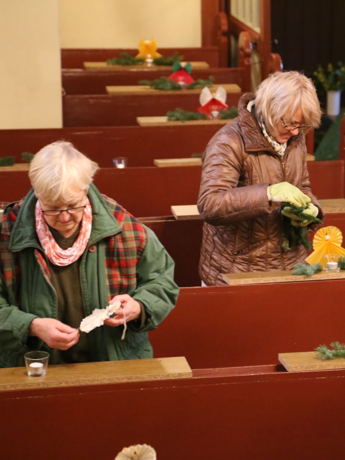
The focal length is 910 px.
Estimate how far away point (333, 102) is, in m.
9.438
